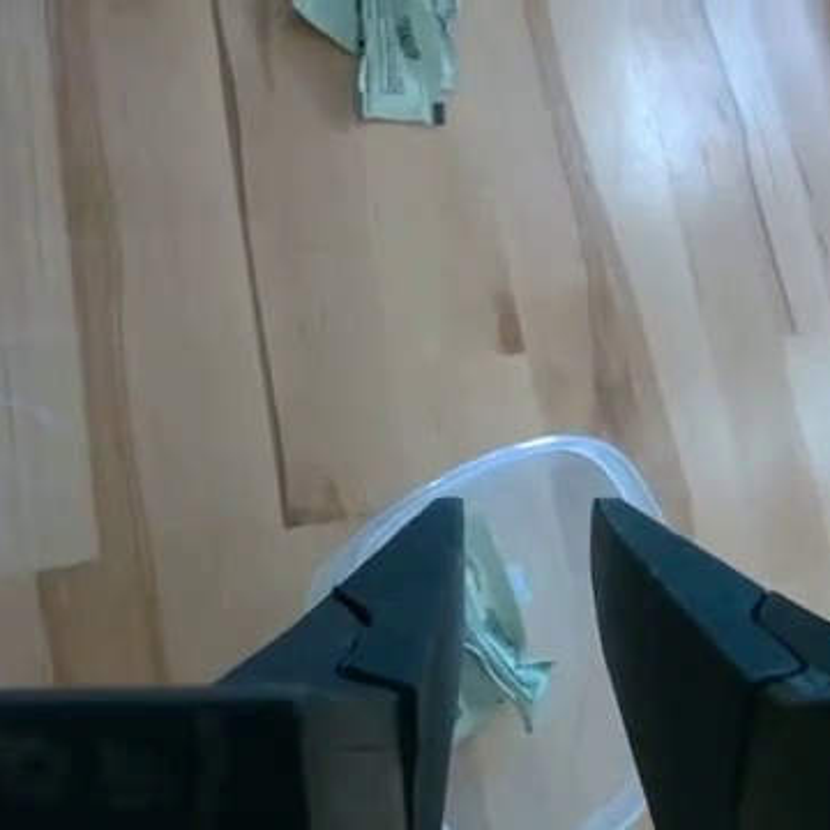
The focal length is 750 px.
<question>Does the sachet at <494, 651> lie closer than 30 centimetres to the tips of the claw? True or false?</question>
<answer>true</answer>
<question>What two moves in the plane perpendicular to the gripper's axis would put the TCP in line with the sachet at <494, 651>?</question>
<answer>left: 0.4 centimetres; down: 8.5 centimetres</answer>
